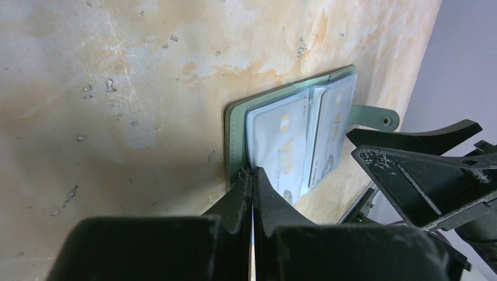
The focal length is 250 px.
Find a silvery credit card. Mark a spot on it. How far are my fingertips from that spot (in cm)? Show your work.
Where the fingertips would meet: pixel (252, 173), depth ~ 14.9 cm
Silvery credit card: pixel (339, 91), depth ~ 20.5 cm
Ahead = object depth - fingertip depth = 20.5 - 14.9 = 5.6 cm
Right of the fingertips ~ 7.0 cm
Down from the fingertips ~ -5.9 cm
Straight-line distance = sqrt(ahead**2 + right**2 + down**2) = sqrt(5.6**2 + 7.0**2 + (-5.9)**2) = 10.7 cm
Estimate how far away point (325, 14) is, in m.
0.167
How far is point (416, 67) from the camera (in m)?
0.461
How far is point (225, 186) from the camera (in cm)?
14.5
